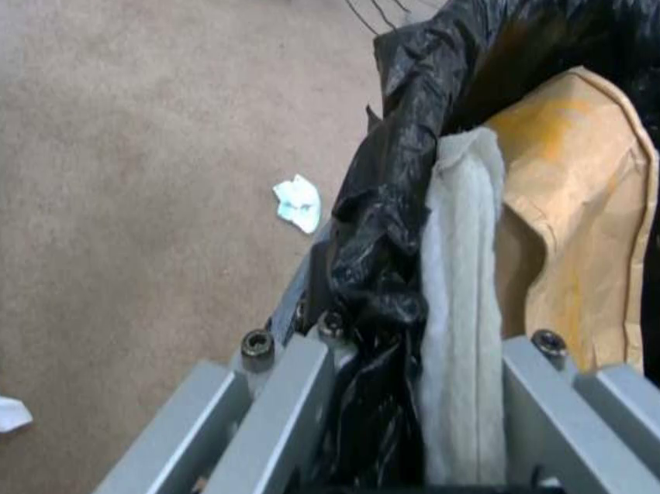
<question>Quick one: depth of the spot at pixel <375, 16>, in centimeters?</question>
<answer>169.4</answer>
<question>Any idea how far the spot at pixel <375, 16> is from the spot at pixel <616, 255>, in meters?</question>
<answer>1.743</answer>
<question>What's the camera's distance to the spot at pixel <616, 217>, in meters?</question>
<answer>0.140</answer>
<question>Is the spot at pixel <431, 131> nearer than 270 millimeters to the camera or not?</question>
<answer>Yes</answer>
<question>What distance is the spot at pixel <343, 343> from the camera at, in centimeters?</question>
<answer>9.9</answer>
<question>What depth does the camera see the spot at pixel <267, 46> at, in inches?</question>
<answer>45.9</answer>
